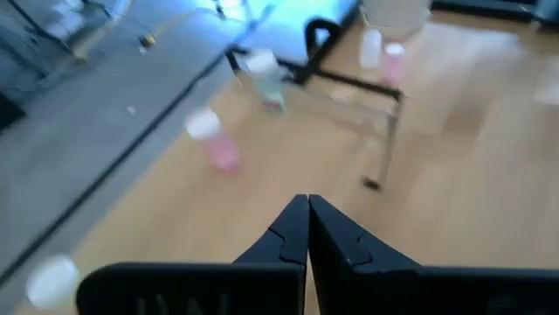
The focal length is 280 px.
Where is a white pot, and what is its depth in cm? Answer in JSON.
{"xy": [396, 17], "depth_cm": 53.3}
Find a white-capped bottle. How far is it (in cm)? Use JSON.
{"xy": [260, 61], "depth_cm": 26.0}
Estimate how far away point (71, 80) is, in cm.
233.8
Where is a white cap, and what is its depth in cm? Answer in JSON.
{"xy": [53, 280], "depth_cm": 17.9}
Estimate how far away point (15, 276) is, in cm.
138.0
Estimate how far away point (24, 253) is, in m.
1.446
